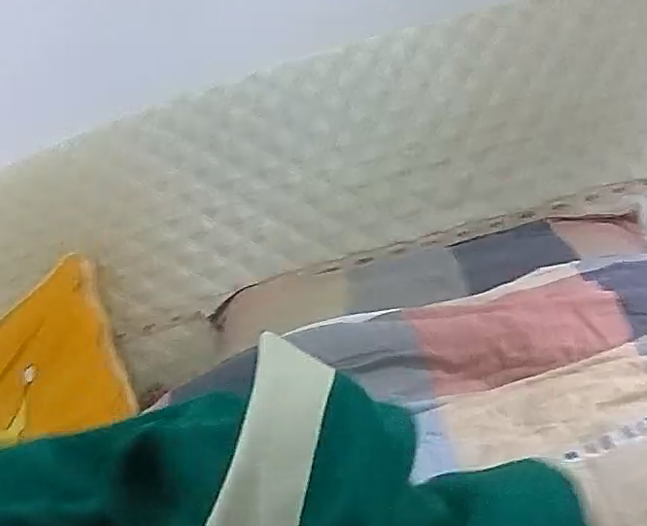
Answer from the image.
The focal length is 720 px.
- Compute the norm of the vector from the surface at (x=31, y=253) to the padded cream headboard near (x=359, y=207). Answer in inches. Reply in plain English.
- Going straight from the surface at (x=31, y=253) to the padded cream headboard near (x=359, y=207) covers 23.8 inches.
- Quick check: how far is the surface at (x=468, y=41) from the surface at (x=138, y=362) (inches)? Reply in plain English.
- Between the surface at (x=468, y=41) and the surface at (x=138, y=362), the distance is 31.1 inches.
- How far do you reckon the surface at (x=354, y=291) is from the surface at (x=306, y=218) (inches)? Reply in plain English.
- A straight line from the surface at (x=354, y=291) to the surface at (x=306, y=218) would be 7.5 inches long.
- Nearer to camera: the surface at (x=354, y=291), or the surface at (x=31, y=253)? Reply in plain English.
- Comparing the surface at (x=354, y=291) with the surface at (x=31, y=253), the nearer to the camera is the surface at (x=354, y=291).
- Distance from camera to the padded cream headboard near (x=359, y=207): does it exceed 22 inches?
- yep
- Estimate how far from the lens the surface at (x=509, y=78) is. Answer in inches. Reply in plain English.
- In this image, the depth of the surface at (x=509, y=78) is roughly 45.8 inches.
